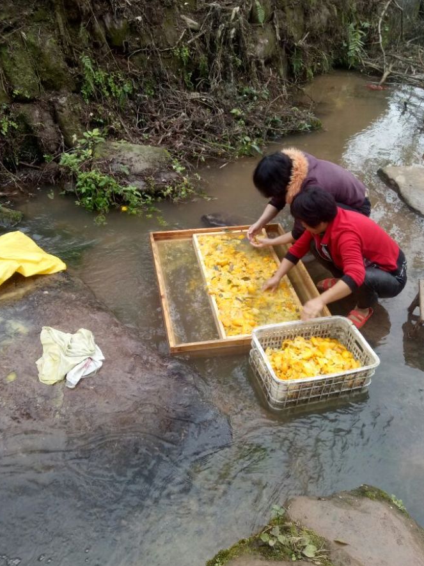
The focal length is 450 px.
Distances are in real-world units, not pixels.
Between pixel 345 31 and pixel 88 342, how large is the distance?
36.1ft

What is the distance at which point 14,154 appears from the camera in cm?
623

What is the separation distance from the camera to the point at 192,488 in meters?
3.01

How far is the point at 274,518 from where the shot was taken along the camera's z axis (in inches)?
112

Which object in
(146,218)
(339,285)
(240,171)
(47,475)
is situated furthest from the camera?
(240,171)

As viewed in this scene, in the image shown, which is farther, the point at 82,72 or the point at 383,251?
the point at 82,72

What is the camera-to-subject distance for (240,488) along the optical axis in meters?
3.03

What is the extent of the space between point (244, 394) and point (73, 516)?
149 centimetres

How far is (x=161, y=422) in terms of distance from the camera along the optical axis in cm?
328

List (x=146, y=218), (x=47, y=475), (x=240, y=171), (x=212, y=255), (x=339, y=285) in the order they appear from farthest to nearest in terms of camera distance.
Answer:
(x=240, y=171) > (x=146, y=218) > (x=212, y=255) > (x=339, y=285) > (x=47, y=475)

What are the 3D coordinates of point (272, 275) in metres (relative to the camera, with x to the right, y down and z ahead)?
(0.62, -0.07, 4.57)

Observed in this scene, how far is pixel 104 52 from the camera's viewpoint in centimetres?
679

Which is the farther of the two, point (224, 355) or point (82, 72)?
point (82, 72)

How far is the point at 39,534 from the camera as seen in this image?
2747mm

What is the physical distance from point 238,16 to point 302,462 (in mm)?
7741

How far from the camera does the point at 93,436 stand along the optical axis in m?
3.17

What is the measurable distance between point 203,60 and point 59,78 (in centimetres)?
271

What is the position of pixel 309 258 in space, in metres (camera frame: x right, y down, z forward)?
(1.14, -0.29, 5.21)

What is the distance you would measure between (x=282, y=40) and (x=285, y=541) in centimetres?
954

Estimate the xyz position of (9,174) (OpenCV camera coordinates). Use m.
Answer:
(-2.77, -1.48, 6.15)

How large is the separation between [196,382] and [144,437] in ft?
2.07

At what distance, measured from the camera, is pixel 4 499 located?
2871 mm
